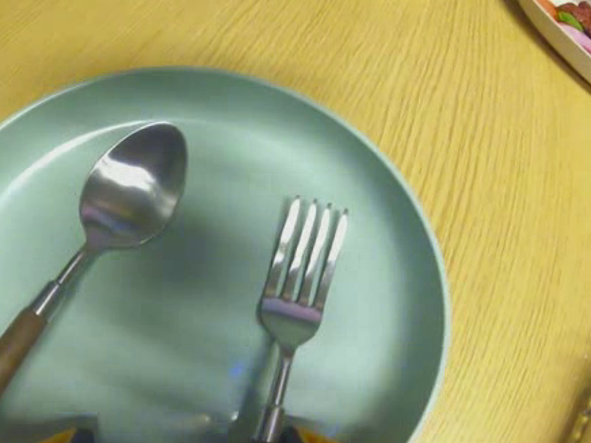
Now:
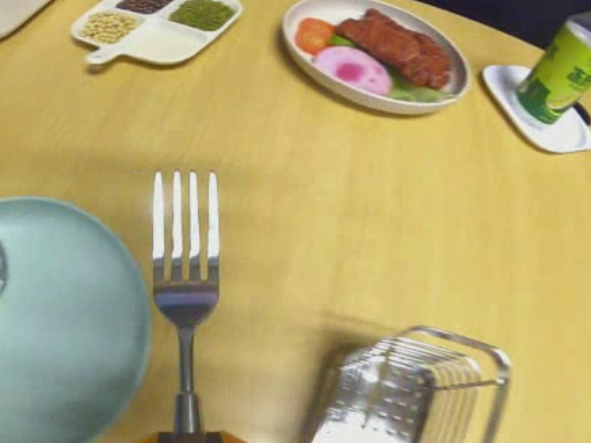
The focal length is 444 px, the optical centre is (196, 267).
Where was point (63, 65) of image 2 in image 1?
out of view
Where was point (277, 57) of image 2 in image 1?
[510, 14]
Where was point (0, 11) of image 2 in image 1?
out of view
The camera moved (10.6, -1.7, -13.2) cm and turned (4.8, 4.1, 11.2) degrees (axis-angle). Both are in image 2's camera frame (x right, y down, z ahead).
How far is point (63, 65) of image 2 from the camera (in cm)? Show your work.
In image 1: out of view, so can't triangulate
Estimated depth ≈ 41.3 cm
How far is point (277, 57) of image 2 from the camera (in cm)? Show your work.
In image 1: (510, 14)
Lens distortion: too large to triangulate
Estimated depth ≈ 40.7 cm
